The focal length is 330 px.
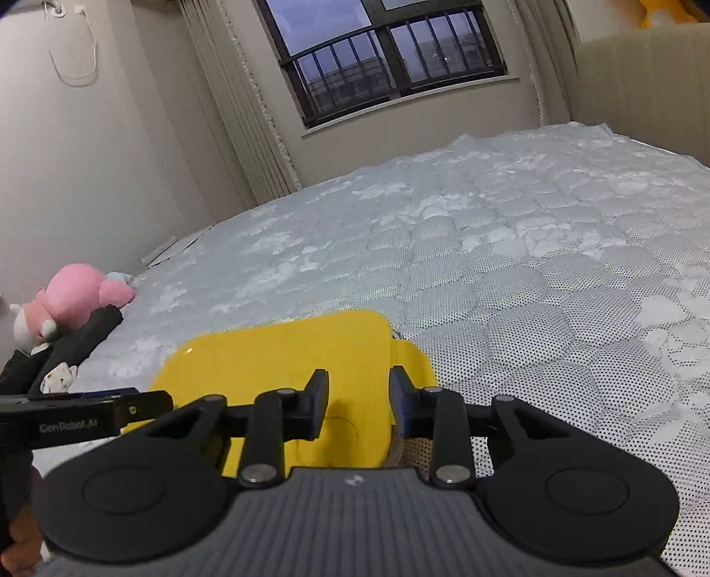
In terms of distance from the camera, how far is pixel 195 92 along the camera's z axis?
5.641 ft

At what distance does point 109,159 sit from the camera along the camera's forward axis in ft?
3.732

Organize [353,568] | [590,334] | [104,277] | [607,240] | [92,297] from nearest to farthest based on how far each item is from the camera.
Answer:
[353,568]
[590,334]
[607,240]
[92,297]
[104,277]

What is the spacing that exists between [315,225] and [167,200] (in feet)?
3.974

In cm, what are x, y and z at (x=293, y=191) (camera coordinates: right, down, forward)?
(-41.2, -72.0, 211.3)

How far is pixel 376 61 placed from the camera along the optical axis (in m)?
1.724

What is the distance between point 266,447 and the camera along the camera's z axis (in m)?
0.065

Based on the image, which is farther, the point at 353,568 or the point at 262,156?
the point at 262,156

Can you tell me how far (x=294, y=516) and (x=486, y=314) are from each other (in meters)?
0.271

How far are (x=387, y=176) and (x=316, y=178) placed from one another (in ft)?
4.336

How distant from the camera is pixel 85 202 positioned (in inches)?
40.49

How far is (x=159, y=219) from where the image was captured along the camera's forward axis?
4.706 feet

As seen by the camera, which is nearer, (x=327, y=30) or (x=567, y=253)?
(x=567, y=253)

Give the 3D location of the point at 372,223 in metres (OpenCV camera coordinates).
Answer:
(0.035, -0.142, 0.613)

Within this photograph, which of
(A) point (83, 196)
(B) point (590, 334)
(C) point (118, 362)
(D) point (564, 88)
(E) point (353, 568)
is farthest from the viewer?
(D) point (564, 88)

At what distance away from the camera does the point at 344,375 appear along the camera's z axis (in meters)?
0.166

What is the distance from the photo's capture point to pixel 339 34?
5.434ft

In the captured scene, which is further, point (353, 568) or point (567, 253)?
point (567, 253)

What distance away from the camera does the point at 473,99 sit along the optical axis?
5.459 ft

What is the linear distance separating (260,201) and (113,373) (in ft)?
6.278

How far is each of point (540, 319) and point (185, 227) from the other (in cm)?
177.9

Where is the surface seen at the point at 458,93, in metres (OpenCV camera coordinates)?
(0.636, -1.252, 1.670)

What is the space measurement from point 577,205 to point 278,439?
500mm
